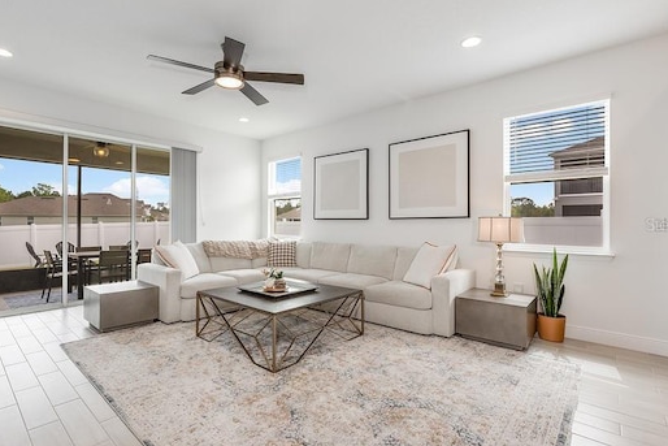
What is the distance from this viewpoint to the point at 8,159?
3928mm

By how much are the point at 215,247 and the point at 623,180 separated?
459cm

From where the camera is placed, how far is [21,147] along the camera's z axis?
4.04 meters

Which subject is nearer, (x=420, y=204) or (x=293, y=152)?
(x=420, y=204)

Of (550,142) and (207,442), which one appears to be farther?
(550,142)

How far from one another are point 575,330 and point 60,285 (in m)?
6.08

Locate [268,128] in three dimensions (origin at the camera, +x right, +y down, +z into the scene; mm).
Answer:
(-1125, -1598, 5824)

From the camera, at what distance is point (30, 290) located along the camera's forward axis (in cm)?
436

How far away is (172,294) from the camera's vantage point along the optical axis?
3.76m

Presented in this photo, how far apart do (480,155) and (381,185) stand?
1.36 meters

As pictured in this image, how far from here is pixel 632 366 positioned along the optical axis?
2.95 meters

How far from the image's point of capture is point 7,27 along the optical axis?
2.71 metres

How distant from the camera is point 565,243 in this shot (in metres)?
3.70

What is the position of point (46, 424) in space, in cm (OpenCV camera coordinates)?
(-162, 113, 184)

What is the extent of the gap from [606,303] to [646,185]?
110 cm

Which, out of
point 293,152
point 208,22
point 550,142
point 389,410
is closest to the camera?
point 389,410

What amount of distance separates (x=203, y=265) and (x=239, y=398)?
2.81 m

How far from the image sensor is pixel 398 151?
189 inches

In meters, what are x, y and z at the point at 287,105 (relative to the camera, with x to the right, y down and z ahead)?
(-0.65, -1.61, 4.77)

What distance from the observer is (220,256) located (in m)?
4.88

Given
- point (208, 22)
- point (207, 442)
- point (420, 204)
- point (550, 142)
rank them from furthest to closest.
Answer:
point (420, 204)
point (550, 142)
point (208, 22)
point (207, 442)

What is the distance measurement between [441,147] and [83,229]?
4866 millimetres

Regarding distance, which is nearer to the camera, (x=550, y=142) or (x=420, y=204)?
(x=550, y=142)
